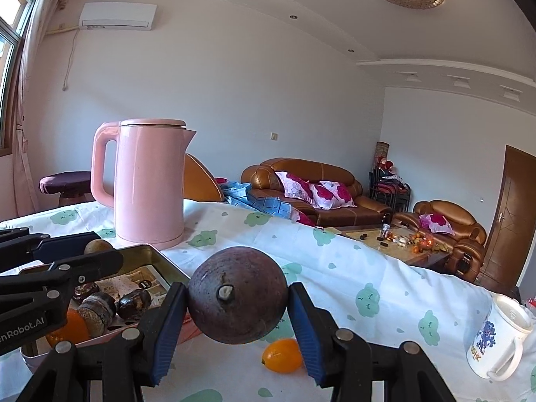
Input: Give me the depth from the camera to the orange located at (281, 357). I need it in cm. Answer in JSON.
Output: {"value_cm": 19.4}
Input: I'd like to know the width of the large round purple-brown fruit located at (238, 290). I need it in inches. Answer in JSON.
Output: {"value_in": 1.8}
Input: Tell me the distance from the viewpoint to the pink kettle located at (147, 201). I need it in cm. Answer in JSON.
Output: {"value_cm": 38.9}
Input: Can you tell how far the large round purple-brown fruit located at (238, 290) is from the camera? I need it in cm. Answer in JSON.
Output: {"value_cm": 9.9}
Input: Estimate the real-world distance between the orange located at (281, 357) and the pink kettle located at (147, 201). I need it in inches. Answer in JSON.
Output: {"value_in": 12.6}
